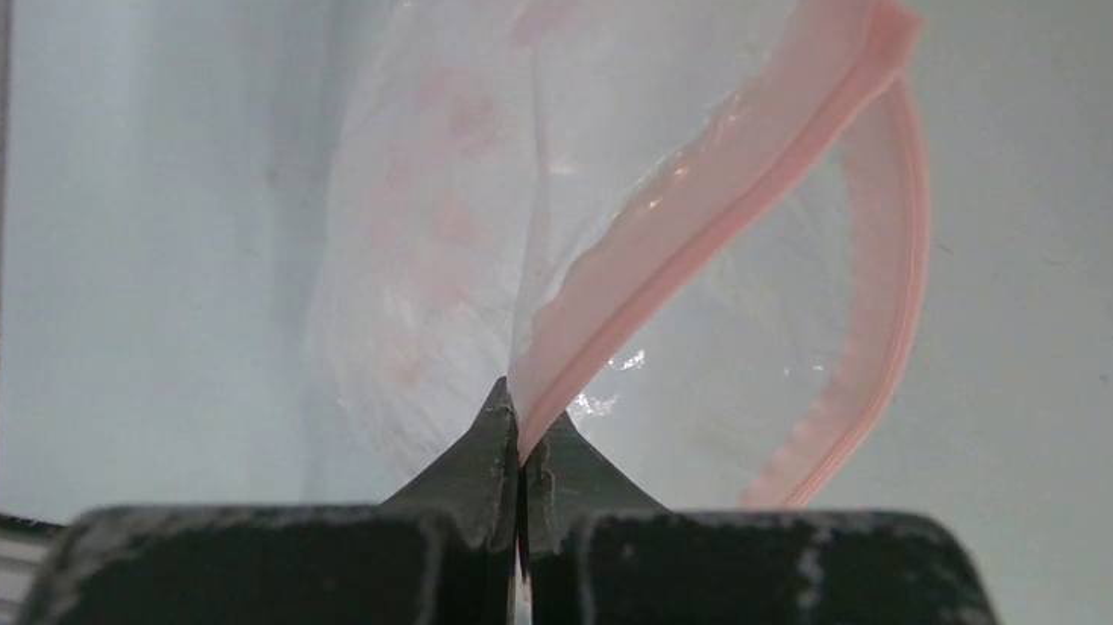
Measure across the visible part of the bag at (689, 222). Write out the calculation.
Real span ≈ 33.2 cm
Endpoints: (329, 188), (927, 245)
Span in pixels = √((927 − 329)² + (245 − 188)²) = 601 px
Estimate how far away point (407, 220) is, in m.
0.357
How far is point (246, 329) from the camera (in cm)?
38.9
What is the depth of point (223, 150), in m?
0.381
